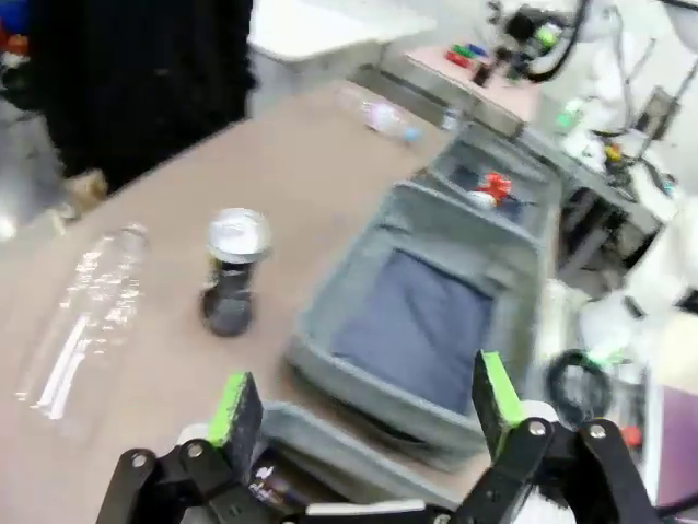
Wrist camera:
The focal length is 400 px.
<question>What's the depth to the black can near (231, 278)? Measure in cm.</question>
<answer>32.8</answer>
<question>how far is it the black can near (231, 278) to the red can near (493, 188)
Measure in cm.</question>
<answer>51.5</answer>
<question>Measure point (598, 109) to point (632, 147), straight line. Measure in cm.</question>
<answer>72.7</answer>
<question>Tell me if point (37, 286) is farther away than the red can near (493, 188).</question>
<answer>no</answer>
<question>Work out how far point (54, 225) is from point (62, 260). Measure in cm.</question>
<answer>126.9</answer>
<question>Which is further into the scene, point (632, 147) or point (284, 19)?</question>
<answer>point (632, 147)</answer>
